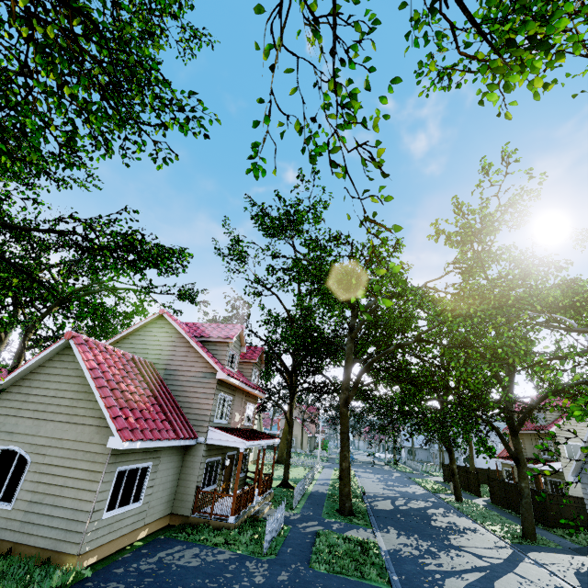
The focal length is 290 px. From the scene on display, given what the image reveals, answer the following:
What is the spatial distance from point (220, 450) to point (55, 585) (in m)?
8.49

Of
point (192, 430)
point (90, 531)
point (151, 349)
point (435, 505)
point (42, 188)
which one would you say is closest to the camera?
point (90, 531)

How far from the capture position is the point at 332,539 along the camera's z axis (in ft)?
42.1

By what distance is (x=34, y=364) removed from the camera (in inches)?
428

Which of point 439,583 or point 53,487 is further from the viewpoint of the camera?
point 439,583

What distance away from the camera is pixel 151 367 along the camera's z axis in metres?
15.1

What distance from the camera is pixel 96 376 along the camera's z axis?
1030cm

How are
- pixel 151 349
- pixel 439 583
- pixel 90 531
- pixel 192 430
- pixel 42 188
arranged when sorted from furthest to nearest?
pixel 42 188, pixel 151 349, pixel 192 430, pixel 439 583, pixel 90 531

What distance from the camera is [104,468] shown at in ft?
30.0

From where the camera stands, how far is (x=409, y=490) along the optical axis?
2953 centimetres

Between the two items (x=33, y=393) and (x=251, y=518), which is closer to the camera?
(x=33, y=393)

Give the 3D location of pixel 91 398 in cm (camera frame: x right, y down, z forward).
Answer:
(-701, 361, 1018)

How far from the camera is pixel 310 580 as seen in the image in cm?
931

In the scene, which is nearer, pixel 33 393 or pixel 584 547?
pixel 33 393

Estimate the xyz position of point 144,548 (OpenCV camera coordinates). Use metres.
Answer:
(-5.01, 8.56, 9.87)

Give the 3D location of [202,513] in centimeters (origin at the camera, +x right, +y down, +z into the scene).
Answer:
(-392, 940, 1261)

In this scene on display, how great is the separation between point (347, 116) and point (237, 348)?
15.0 meters

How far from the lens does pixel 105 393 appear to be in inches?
393

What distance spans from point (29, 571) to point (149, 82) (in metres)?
12.4

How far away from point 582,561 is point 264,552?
49.9 ft

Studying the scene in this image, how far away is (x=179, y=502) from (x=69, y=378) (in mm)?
7125

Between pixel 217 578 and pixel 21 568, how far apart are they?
16.5 ft

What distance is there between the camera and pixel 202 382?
49.1 ft
